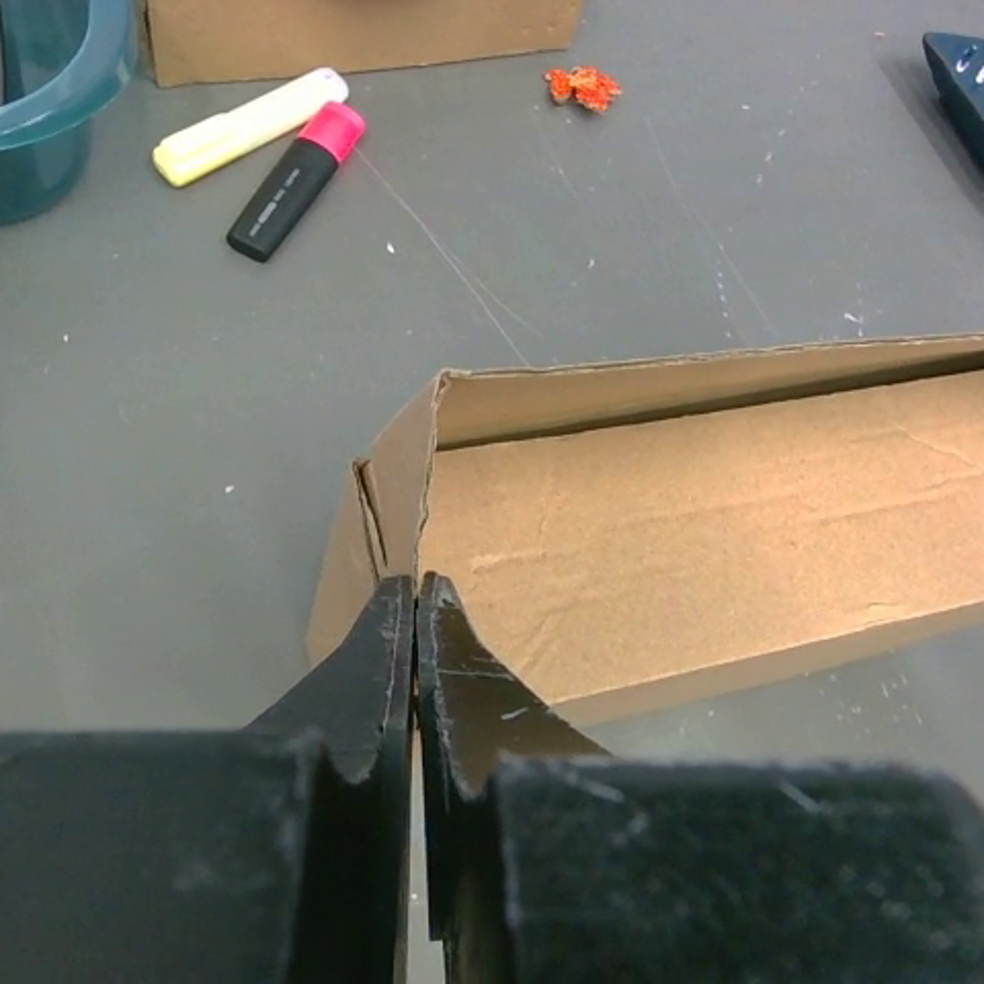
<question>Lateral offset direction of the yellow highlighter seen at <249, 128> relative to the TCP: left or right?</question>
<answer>The answer is left.</answer>
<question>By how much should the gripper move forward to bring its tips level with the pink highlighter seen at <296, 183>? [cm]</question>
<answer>The pink highlighter seen at <296, 183>: 30.5 centimetres.</answer>
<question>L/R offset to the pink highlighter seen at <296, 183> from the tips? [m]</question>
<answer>Something like 0.064 metres to the left.</answer>
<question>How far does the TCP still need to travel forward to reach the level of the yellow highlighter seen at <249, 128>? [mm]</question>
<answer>I'd say 337 millimetres.</answer>
